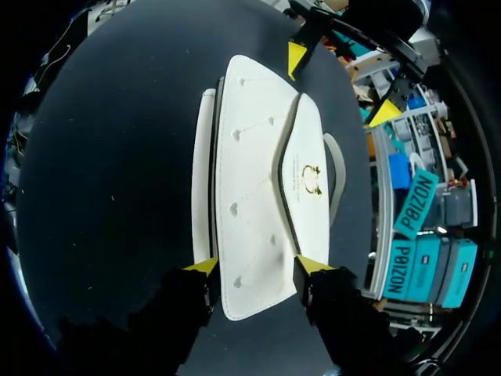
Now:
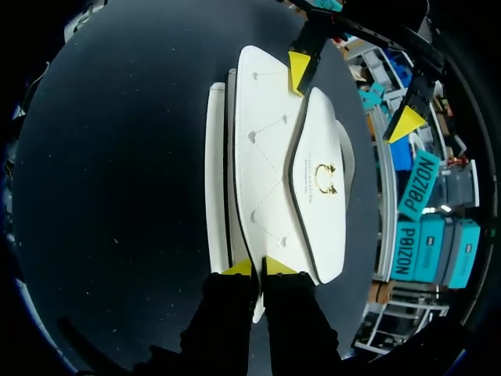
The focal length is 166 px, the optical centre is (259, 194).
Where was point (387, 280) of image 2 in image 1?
[378, 298]
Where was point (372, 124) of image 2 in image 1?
[373, 143]
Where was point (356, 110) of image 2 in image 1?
[353, 126]
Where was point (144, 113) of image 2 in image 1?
[144, 110]
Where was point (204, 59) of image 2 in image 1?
[203, 68]
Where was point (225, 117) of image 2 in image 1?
[213, 120]
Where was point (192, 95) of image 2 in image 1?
[187, 99]
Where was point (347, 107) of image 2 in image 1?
[343, 122]
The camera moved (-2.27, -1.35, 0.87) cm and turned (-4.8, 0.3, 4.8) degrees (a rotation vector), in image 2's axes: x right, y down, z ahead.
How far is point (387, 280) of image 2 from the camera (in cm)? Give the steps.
In image 1: (378, 298)
Lens distortion: too large to triangulate
Depth by eye ≈ 63.0 cm
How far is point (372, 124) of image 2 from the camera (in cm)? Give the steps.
In image 1: (373, 143)
Lens distortion: too large to triangulate
Depth by eye ≈ 71.5 cm
